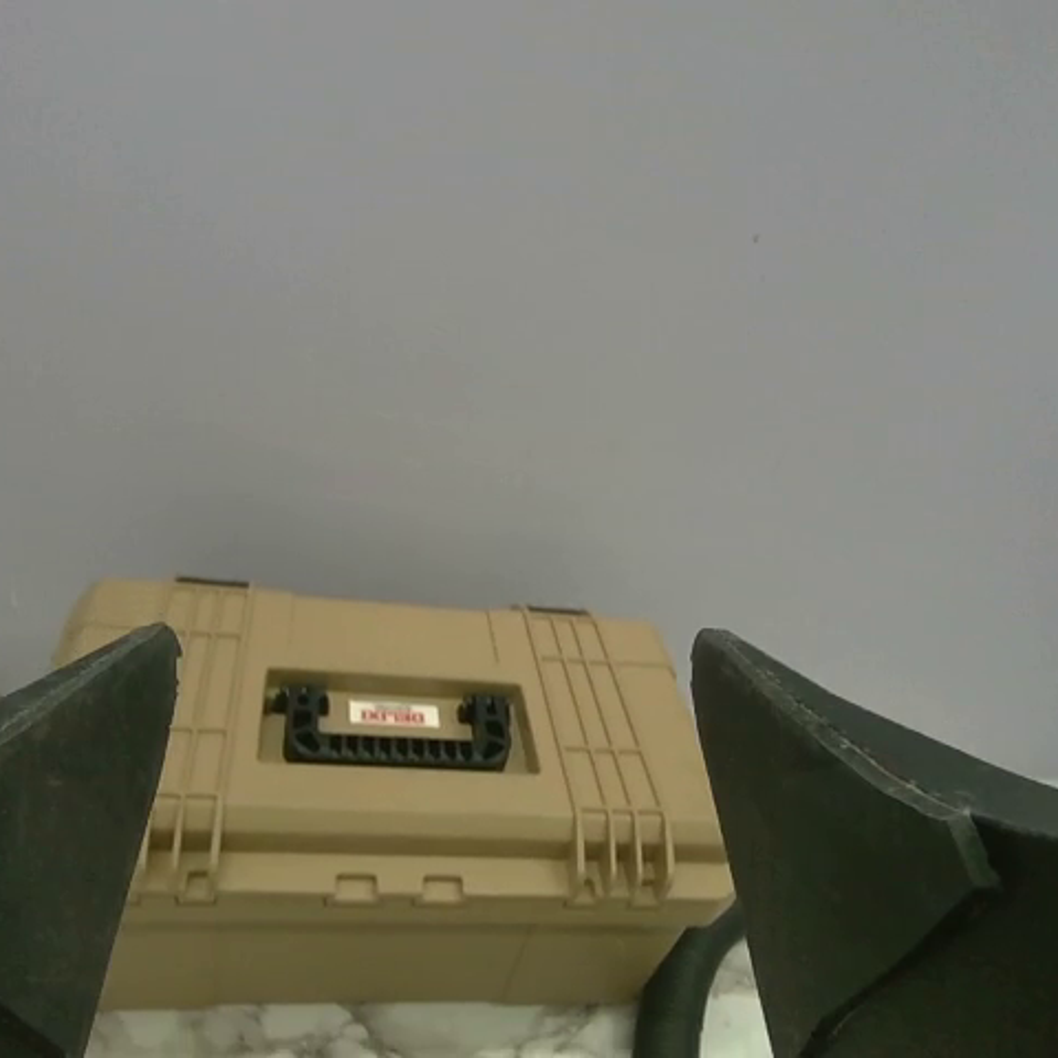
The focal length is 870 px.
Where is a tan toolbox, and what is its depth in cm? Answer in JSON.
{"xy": [417, 803], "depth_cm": 49.3}
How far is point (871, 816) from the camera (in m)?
0.08
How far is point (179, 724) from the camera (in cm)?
50.6
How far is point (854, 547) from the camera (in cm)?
77.5
